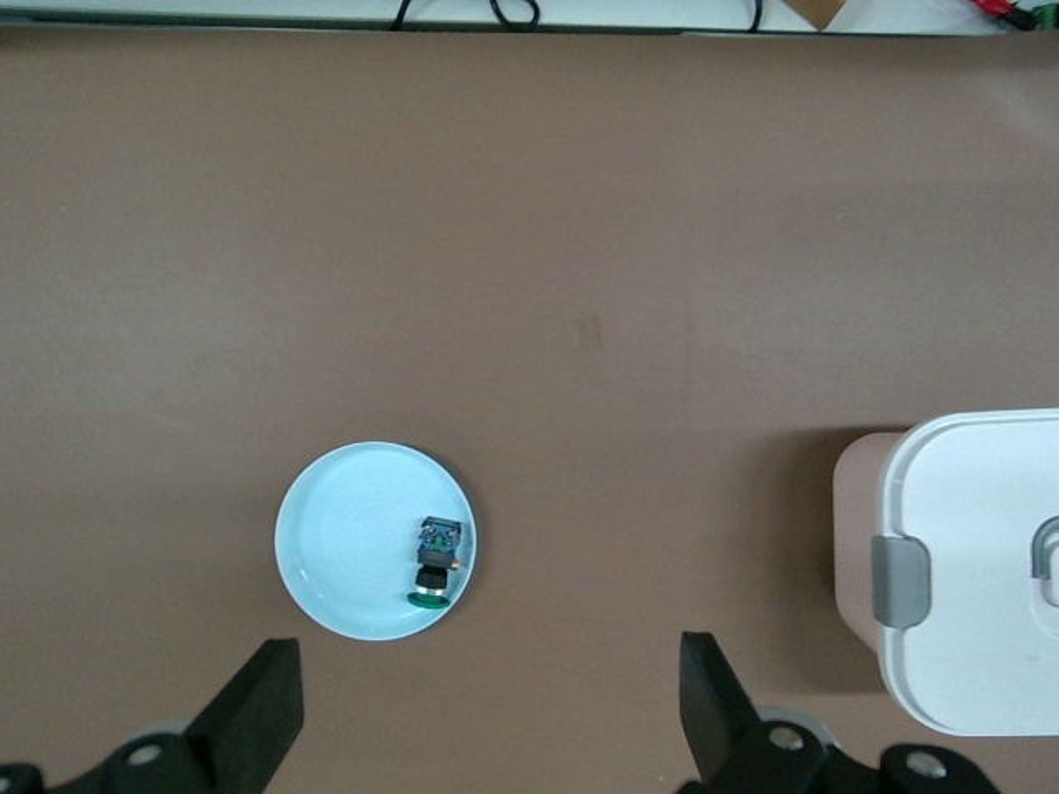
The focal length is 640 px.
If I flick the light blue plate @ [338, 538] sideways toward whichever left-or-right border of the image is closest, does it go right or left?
left
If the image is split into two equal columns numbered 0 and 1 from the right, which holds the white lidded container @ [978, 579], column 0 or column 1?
column 0
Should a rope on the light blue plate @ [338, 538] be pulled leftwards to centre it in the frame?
no
